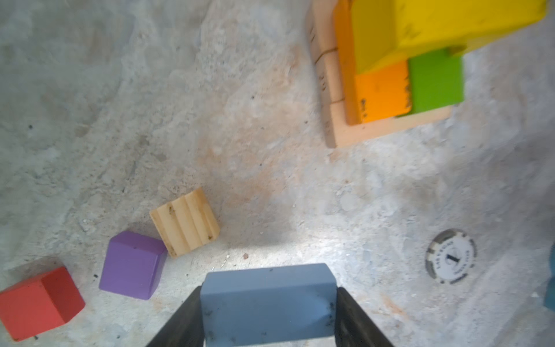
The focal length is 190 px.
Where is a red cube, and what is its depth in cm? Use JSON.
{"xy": [43, 301], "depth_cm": 11.3}
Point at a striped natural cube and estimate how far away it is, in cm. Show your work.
Location: (183, 219)
Endpoints: (175, 200), (197, 247)
Apparent span = √((197 - 175)² + (247 - 200)²) = 52 px
True span ≈ 2.9 cm
Distance from the camera = focal length · true span / apparent span = 190 · 2.9 / 52 = 10.6 cm
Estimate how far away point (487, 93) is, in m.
0.135
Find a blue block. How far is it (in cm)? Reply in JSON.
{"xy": [268, 305], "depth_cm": 8.6}
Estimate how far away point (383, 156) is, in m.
0.134
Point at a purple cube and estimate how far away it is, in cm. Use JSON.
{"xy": [136, 254], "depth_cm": 11.3}
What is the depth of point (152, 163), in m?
0.121
